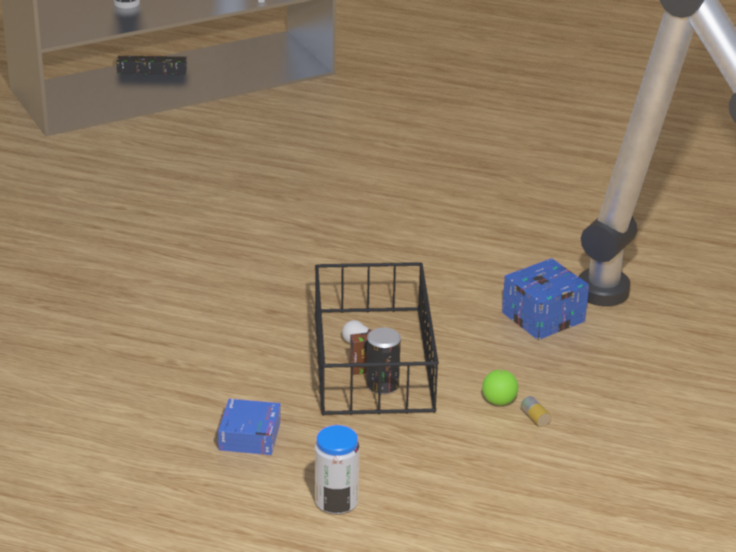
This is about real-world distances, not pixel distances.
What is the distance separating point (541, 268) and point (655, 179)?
0.650 meters

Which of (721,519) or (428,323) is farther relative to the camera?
(428,323)

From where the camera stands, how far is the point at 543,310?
3654 mm

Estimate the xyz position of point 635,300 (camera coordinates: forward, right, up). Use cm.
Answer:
(382.1, 57.9, -5.4)

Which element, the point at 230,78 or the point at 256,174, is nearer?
the point at 256,174

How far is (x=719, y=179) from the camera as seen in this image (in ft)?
14.013

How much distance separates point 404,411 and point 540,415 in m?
0.265

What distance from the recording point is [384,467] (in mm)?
3332

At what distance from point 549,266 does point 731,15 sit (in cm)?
164.0

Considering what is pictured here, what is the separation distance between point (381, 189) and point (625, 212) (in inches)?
28.57

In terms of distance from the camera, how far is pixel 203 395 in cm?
351.1

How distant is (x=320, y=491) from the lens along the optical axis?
10.488ft

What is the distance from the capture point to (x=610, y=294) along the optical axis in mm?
3782

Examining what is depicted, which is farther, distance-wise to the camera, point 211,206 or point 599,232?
point 211,206

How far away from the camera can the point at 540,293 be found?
144.34 inches

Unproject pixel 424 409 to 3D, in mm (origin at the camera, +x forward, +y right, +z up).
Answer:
(3470, 110, -261)

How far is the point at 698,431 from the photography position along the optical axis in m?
3.441
